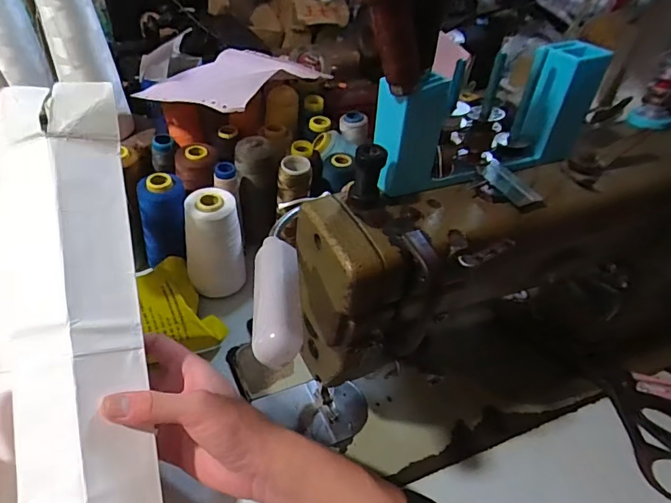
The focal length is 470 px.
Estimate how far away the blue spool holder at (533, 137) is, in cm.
26.5
